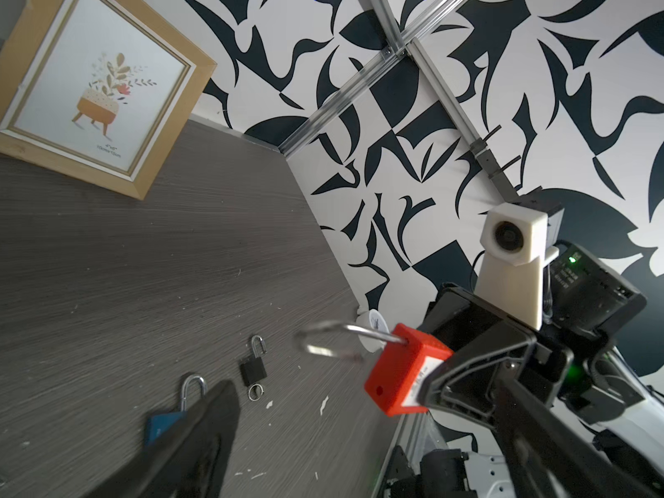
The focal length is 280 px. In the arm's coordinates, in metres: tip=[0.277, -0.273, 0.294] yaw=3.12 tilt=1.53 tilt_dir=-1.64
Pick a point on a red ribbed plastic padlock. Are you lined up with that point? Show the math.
Red ribbed plastic padlock: at (407, 362)
Where the gripper would land if lowered vertically: below the image
Error right in the image ≈ 0.037 m
Error up in the image ≈ 0.035 m
Image right, in the arm's axes = (cos(yaw), sin(yaw)) = (cos(3.12), sin(3.12)) = (-1.000, 0.022)
Image up, in the arm's axes = (-sin(yaw), cos(yaw)) = (-0.022, -1.000)
Move = error right × image right + error up × image up = 0.037 × (-1.000, 0.022) + 0.035 × (-0.022, -1.000) = (-0.038, -0.034) m
New position = tip + move = (0.277, -0.273) + (-0.038, -0.034) = (0.239, -0.307) m
Distance to move = √((-0.038)² + (-0.034)²) = 0.051 m
Lined up (within 0.02 m)? 0.051 ≥ 0.02, so no
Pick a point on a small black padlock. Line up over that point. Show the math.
Small black padlock: at (252, 369)
Where the gripper would land if lowered vertically: below the image
Error right in the image ≈ 0.097 m
Error up in the image ≈ 0.189 m
Image right, in the arm's axes = (cos(yaw), sin(yaw)) = (cos(3.12), sin(3.12)) = (-1.000, 0.022)
Image up, in the arm's axes = (-sin(yaw), cos(yaw)) = (-0.022, -1.000)
Move = error right × image right + error up × image up = 0.097 × (-1.000, 0.022) + 0.189 × (-0.022, -1.000) = (-0.101, -0.187) m
New position = tip + move = (0.277, -0.273) + (-0.101, -0.187) = (0.176, -0.460) m
Distance to move = √((-0.101)² + (-0.187)²) = 0.213 m
Lined up before moving (within 0.02 m)? 0.213 ≥ 0.02, so no
